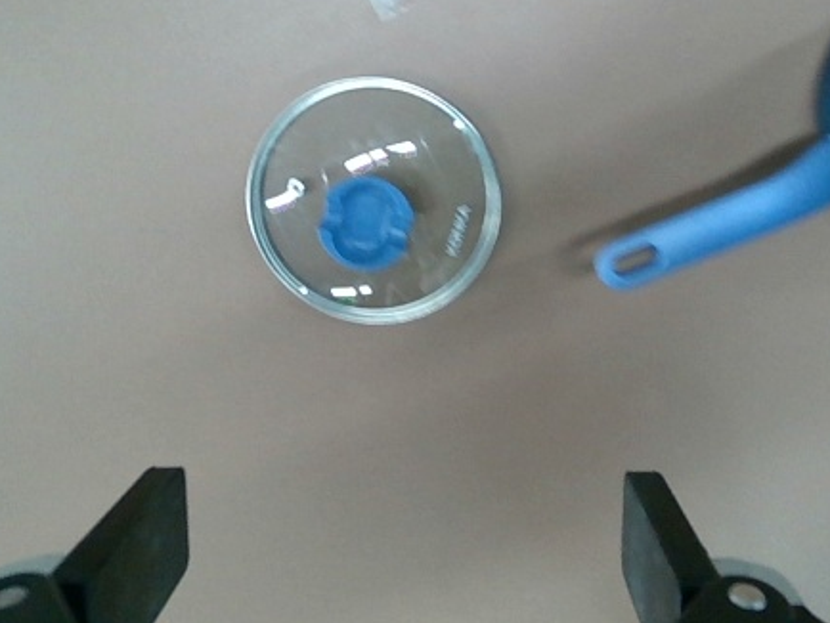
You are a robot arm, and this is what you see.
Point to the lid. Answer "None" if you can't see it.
375,199
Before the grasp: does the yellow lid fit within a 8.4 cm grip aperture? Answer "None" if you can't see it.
None
